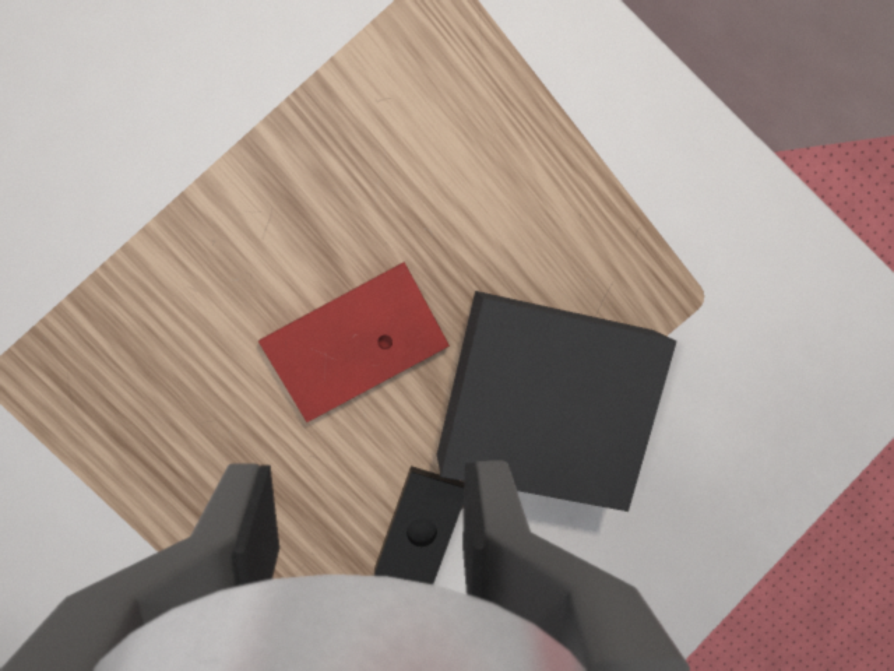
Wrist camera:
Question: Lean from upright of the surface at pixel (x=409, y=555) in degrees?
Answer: 90

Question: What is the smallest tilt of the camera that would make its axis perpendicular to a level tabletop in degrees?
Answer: 11

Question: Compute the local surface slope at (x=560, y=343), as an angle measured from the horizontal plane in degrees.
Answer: 0

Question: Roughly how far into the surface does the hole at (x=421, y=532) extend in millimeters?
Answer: 7

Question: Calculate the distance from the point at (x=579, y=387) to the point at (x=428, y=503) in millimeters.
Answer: 127

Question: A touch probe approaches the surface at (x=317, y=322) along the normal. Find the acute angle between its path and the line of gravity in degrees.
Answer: 0

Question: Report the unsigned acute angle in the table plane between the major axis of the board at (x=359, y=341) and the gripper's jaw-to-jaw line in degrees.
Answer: 28

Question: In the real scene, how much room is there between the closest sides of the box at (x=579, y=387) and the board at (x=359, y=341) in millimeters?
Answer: 9

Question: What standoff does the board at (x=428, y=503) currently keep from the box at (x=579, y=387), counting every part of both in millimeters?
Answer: 13

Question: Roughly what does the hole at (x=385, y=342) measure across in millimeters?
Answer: 10

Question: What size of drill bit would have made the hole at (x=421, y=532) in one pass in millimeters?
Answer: 20

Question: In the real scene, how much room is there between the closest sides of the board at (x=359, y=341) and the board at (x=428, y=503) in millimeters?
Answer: 61

